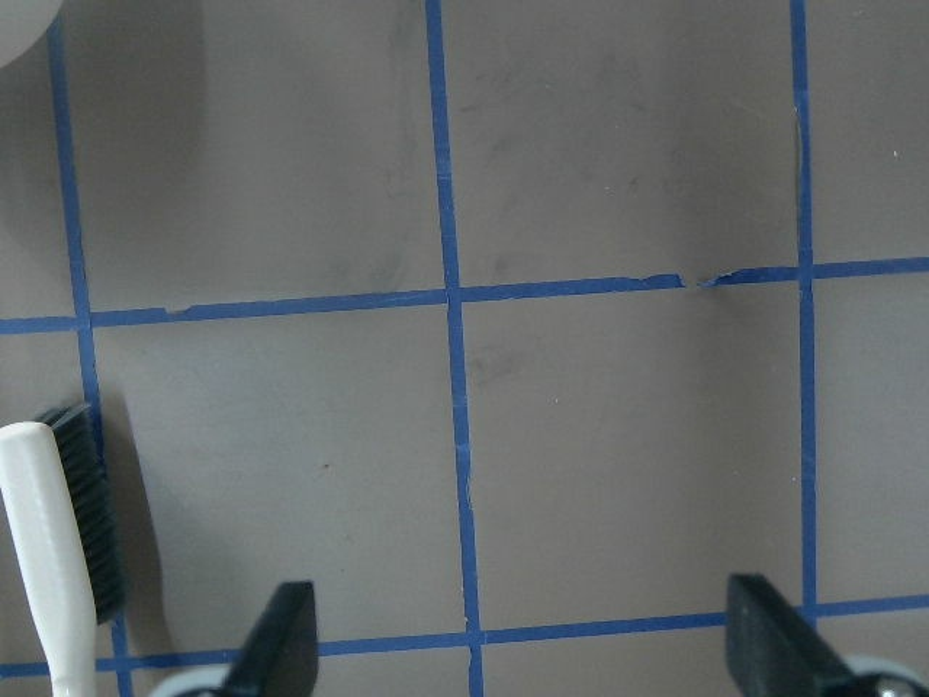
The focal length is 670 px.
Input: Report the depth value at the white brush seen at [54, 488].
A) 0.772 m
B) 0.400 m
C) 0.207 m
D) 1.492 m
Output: B)
